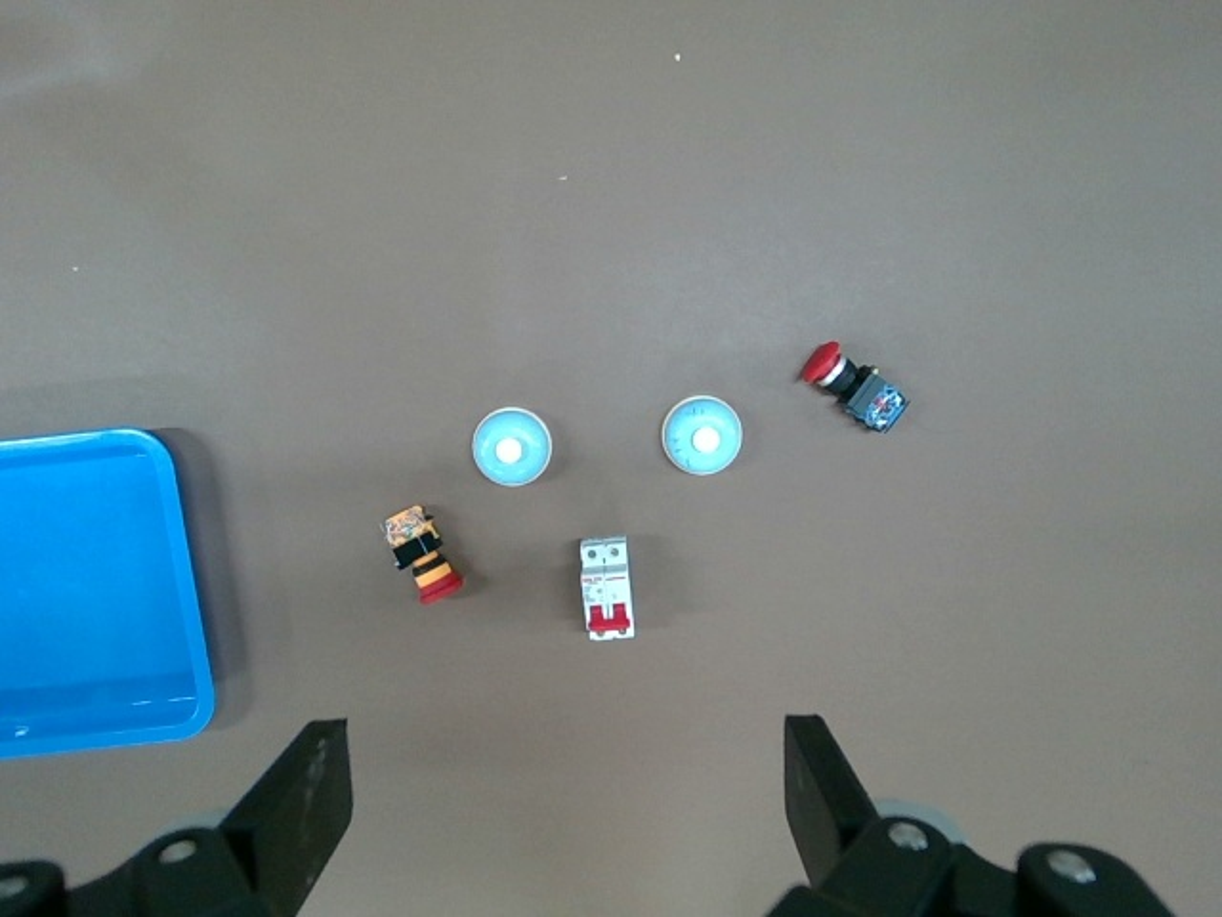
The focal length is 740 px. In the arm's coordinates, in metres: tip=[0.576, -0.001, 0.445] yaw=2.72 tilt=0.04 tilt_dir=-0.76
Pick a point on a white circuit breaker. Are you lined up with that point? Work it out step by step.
White circuit breaker: pixel (608, 587)
Going straight down, the gripper lands at: (619, 478)
Error right in the image ~ -0.007 m
Error up in the image ~ -0.077 m
Image right, in the arm's axes = (cos(yaw), sin(yaw)) = (cos(2.72), sin(2.72)) = (-0.912, 0.409)
Image up, in the arm's axes = (-sin(yaw), cos(yaw)) = (-0.409, -0.912)
Move = error right * image right + error up * image up = -0.007 * (-0.912, 0.409) + (-0.077) * (-0.409, -0.912) = (0.038, 0.067) m
Goal = tip + move = (0.576, -0.001) + (0.038, 0.067) = (0.614, 0.066) m
Length of the move = sqrt(0.038**2 + 0.067**2) = 0.077 m
Lined up (within 0.02 m)? 0.077 >= 0.02, so no
